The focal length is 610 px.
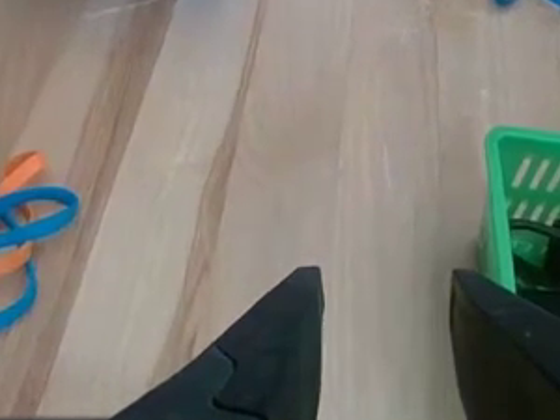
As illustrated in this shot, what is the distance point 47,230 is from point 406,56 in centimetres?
19.0

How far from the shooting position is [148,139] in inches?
10.75

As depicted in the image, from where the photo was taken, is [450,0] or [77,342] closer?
[77,342]

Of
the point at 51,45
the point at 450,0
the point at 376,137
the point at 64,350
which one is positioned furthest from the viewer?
the point at 450,0

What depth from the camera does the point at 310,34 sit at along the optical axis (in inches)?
12.34

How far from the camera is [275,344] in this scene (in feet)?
0.25

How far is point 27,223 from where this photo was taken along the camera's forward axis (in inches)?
9.73

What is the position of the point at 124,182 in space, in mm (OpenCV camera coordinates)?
(-65, -12, 261)

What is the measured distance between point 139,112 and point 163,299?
0.306 ft

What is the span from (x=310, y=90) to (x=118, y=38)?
0.10 metres

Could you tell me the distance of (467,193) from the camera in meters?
0.26

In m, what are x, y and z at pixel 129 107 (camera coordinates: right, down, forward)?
(-0.068, -0.047, 0.282)

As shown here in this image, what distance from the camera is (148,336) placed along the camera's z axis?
226 millimetres

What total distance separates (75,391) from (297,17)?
21.1cm

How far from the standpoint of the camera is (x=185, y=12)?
1.042 ft

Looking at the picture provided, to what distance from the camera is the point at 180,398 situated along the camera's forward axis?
0.06 m

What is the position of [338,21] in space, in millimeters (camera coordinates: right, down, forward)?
(32, -101, 320)

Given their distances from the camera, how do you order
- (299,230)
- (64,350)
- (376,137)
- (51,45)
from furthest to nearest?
(51,45)
(376,137)
(299,230)
(64,350)

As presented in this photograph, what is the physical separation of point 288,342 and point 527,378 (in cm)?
2.9

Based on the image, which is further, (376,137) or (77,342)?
(376,137)

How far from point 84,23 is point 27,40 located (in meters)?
0.03

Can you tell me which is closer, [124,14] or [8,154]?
[8,154]

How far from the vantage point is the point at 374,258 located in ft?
0.81
